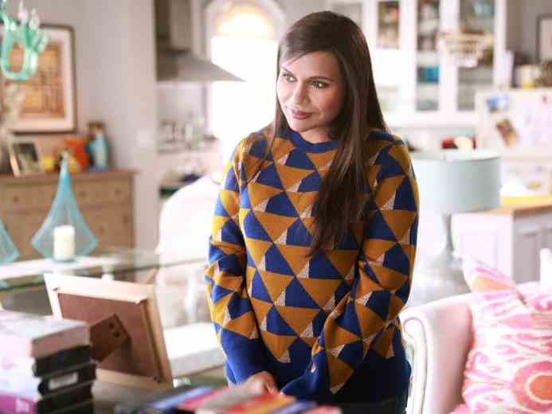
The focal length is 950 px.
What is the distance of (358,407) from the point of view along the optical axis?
1657 millimetres

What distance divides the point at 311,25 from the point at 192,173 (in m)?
5.60

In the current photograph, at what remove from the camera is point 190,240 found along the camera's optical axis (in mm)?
4371

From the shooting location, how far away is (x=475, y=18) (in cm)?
776

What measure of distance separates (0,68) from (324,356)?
4.85m

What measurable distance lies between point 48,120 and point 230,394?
225 inches

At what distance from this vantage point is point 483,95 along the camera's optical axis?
7110 mm

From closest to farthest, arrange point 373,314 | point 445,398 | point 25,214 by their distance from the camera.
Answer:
point 373,314, point 445,398, point 25,214

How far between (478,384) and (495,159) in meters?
0.99

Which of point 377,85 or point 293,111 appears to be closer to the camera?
point 293,111

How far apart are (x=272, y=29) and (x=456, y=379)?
5.82 meters

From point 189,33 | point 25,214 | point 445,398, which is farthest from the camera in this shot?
point 189,33

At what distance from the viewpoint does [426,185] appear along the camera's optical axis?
3148 millimetres

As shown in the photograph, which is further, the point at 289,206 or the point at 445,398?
the point at 445,398

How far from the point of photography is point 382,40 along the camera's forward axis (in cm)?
819

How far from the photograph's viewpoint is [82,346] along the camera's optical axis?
1.44 meters

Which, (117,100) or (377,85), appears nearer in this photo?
(117,100)

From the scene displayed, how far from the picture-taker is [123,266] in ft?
12.5

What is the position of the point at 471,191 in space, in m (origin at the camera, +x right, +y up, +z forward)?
(0.64, 0.05, 3.14)

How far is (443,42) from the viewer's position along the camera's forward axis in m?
7.53

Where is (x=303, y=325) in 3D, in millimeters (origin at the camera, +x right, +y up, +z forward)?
(48, -204, 1644)

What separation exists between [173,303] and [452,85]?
431cm

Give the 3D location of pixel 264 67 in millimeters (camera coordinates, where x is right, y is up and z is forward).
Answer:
(-102, 1197, 8173)
